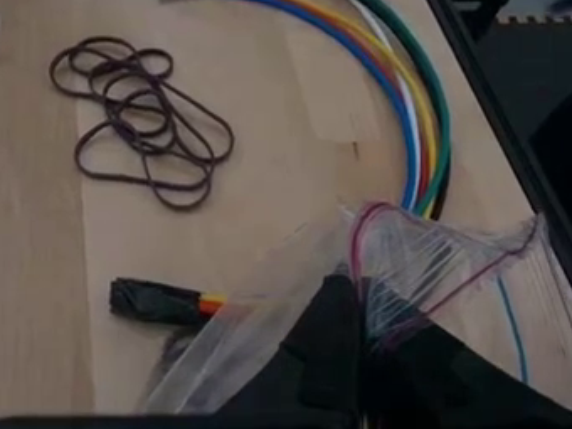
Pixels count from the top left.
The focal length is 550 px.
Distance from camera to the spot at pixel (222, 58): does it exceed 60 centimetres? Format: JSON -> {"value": false}
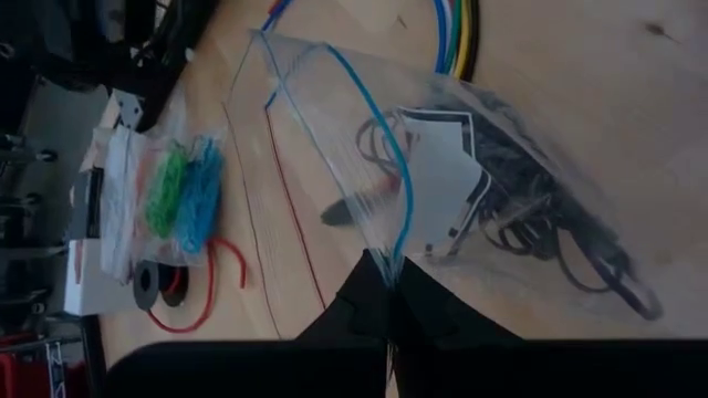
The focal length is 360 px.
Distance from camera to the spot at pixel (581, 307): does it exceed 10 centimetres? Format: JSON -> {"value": true}
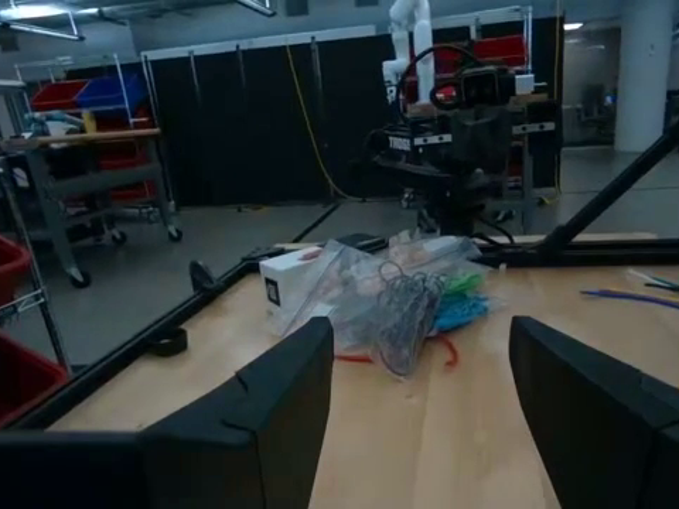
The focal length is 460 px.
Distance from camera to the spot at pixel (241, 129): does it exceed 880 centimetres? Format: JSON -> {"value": false}
